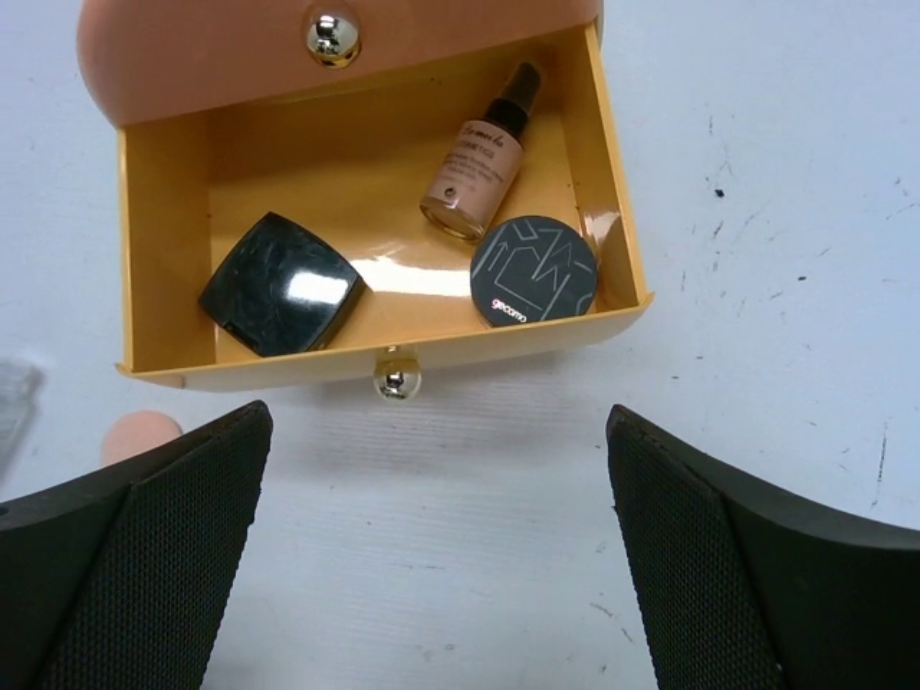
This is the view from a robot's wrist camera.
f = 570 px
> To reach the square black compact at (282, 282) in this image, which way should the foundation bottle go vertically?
Down
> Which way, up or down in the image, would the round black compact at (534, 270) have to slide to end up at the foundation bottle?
Up
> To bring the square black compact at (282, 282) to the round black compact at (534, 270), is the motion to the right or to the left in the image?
Right
